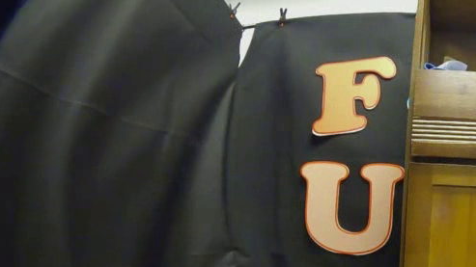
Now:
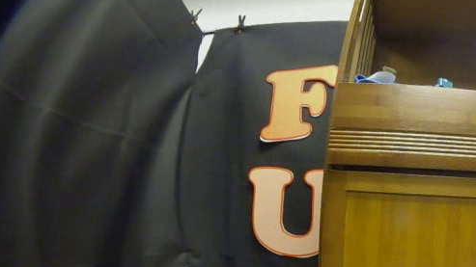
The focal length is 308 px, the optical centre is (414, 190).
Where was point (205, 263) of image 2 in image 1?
[253, 262]
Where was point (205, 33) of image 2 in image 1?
[245, 27]
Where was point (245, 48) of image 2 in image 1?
[290, 41]
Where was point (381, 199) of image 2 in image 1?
[470, 192]
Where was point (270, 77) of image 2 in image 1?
[319, 70]
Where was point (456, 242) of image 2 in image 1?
out of view
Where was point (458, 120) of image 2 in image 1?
out of view
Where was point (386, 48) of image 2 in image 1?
[443, 39]
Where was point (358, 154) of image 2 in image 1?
[446, 145]
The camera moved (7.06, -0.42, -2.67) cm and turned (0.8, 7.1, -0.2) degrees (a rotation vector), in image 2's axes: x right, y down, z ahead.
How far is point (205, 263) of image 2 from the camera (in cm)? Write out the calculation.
In image 1: (253, 262)
Lens distortion: too large to triangulate
Estimated depth ≈ 81.0 cm
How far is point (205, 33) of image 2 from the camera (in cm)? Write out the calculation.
In image 1: (245, 27)
Lens distortion: too large to triangulate
Estimated depth ≈ 93.5 cm
